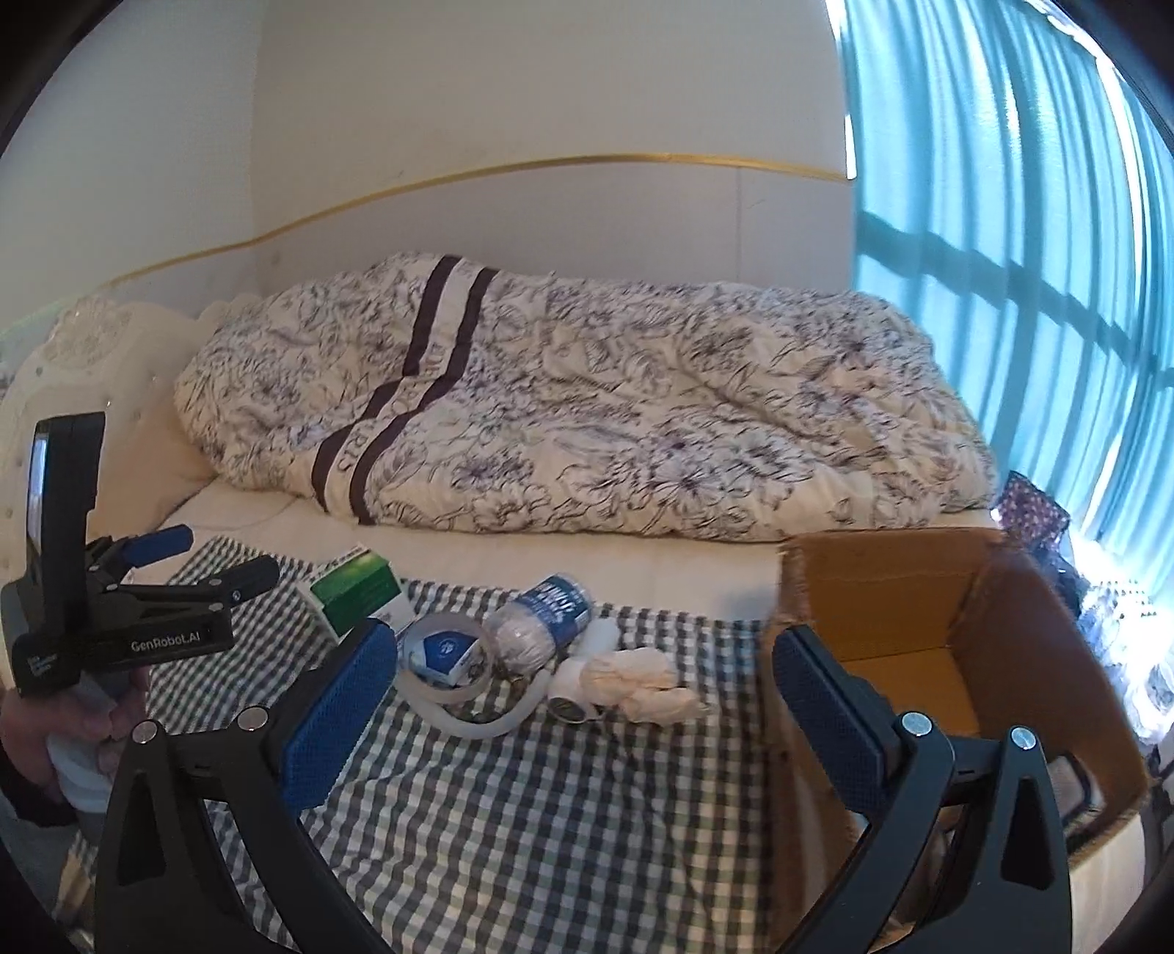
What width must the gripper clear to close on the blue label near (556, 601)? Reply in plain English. My estimate is 5.6 cm.
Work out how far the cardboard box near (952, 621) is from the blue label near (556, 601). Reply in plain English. Best guess: 36.6 cm.
